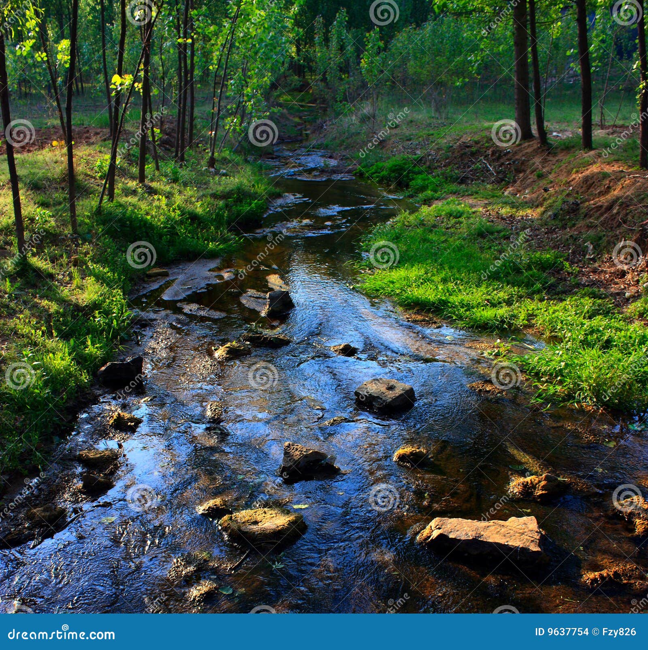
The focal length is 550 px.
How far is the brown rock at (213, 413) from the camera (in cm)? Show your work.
Endpoints: (214, 401), (214, 423)
True size ≈ 30.7 cm
Apparent size = 423 − 401 = 22 px
Depth = focal length × true size ÷ apparent size = 550 × 30.7 ÷ 22 = 767.5 cm
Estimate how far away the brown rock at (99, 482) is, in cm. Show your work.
Endpoints: (81, 483), (113, 483)
True size ≈ 33.6 cm
Apparent size = 113 − 81 = 32 px
Depth = focal length × true size ÷ apparent size = 550 × 33.6 ÷ 32 = 577.5 cm
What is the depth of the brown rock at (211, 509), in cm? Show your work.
Endpoints: (197, 512), (228, 501)
True size ≈ 33.2 cm
Apparent size = √((228 − 197)² + (512 − 501)²) = 33 px
Depth = focal length × true size ÷ apparent size = 550 × 33.2 ÷ 33 = 553.3 cm
